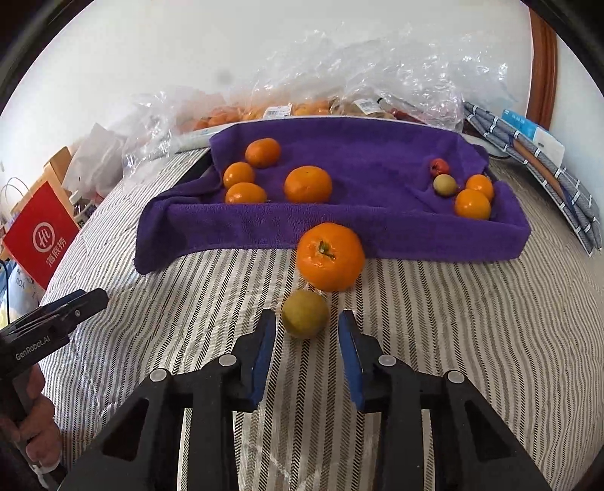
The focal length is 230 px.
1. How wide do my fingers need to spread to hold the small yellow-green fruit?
2.7 centimetres
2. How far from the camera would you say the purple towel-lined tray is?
14.7 centimetres
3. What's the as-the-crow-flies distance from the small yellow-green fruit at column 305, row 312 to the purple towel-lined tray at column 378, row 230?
7.2 centimetres
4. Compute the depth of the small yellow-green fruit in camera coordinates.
12.1 centimetres
